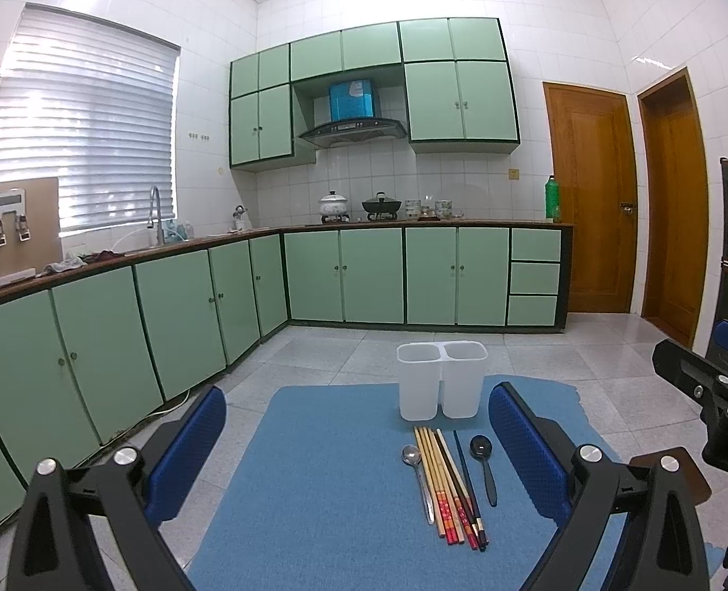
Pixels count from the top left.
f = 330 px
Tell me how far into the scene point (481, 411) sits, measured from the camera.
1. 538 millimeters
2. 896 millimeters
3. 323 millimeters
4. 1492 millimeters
1
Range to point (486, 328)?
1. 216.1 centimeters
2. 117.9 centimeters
1
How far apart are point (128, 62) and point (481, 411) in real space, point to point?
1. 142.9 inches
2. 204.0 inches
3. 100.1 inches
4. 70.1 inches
3
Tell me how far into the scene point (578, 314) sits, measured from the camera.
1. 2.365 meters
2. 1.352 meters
1
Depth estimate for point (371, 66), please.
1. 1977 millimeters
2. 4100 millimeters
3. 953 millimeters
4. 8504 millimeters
1
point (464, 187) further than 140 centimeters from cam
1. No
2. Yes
2
